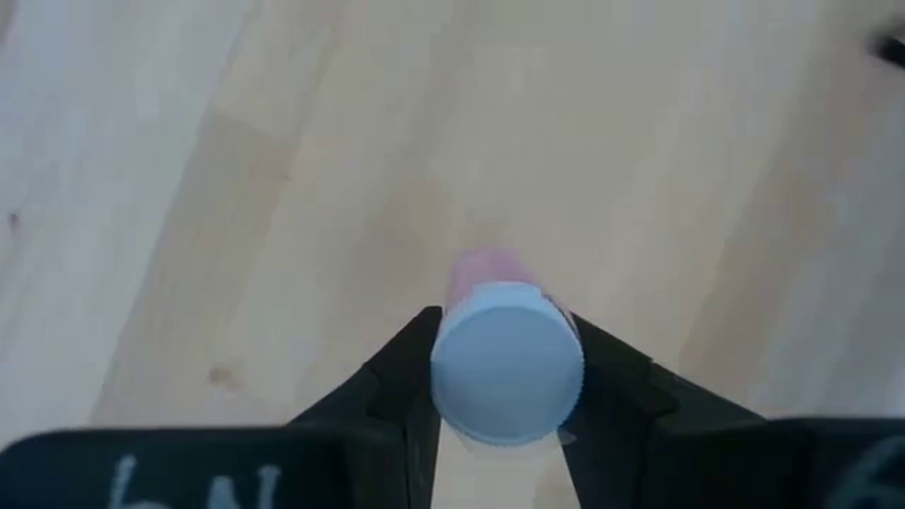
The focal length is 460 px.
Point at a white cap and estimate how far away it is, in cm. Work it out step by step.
Pixel: (506, 358)
Endpoints: (507, 283), (507, 444)
Apparent size = 444 - 283 = 161 px
Actual size ≈ 2.8 cm
Depth = focal length × actual size / apparent size = 460 × 2.8 / 161 = 8.0 cm
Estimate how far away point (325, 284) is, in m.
0.239
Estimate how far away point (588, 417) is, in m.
0.081
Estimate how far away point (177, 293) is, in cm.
23.3
